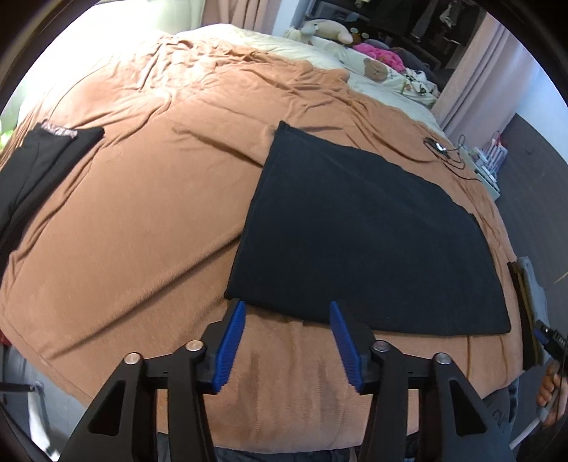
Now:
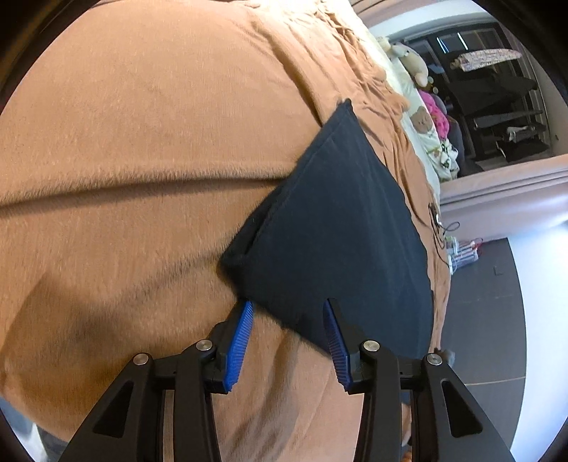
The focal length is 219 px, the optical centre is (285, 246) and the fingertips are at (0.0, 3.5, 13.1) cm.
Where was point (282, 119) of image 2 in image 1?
[230, 190]
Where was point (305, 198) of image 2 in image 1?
[263, 236]
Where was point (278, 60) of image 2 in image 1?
[207, 144]
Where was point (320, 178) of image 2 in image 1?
[271, 213]
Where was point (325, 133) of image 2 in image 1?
[265, 174]
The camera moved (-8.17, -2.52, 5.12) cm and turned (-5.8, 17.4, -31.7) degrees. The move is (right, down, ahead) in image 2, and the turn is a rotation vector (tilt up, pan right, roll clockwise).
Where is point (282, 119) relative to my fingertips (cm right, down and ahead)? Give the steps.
Match in image 1: (230, 190)
Lens distortion: large, but it mostly cancels out here
With the camera's turn undone = (230, 190) rotated by (5.8, -17.4, 31.7) degrees = (204, 115)
Shift in x = 204 - 282 = -78 px
Pixels from centre = 204 - 285 = -81 px
Depth = (focal length * move right - pixels from centre * move ahead) / shift = (219 * (-8.17) - (-81) * 5.12) / (-78) = (-1789.23 - (-414.72)) / (-78) = -1374.51 / (-78) = 17.6 cm
Right of the camera ≈ -0.3 cm
Down from the camera ≈ -11.6 cm
Offset = (right, down, depth) - fingertips = (-0.3, -11.6, 17.6) - (0.0, 3.5, 13.1) = (-0.3, -15.1, 4.5) cm
Between the fingers? no
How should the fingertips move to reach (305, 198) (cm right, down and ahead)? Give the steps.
Match in image 1: (263, 236)
Lens distortion: small
With the camera's turn undone = (263, 236) rotated by (5.8, -17.4, 31.7) degrees = (210, 183)
Shift in x = 210 - 305 = -95 px
Pixels from centre = 210 - 285 = -75 px
Depth = (focal length * move right - pixels from centre * move ahead) / shift = (219 * (-8.17) - (-75) * 5.12) / (-95) = (-1789.23 - (-384)) / (-95) = -1405.23 / (-95) = 14.8 cm
Right of the camera = (x - centre x) * depth / focal length = (305 - 285) * 14.8 / 219 = 1.4 cm
Down from the camera = (y - centre y) * depth / focal length = (198 - 246) * 14.8 / 219 = -3.2 cm
Offset = (right, down, depth) - fingertips = (1.4, -3.2, 14.8) - (0.0, 3.5, 13.1) = (1.4, -6.7, 1.7) cm
Between the fingers? no
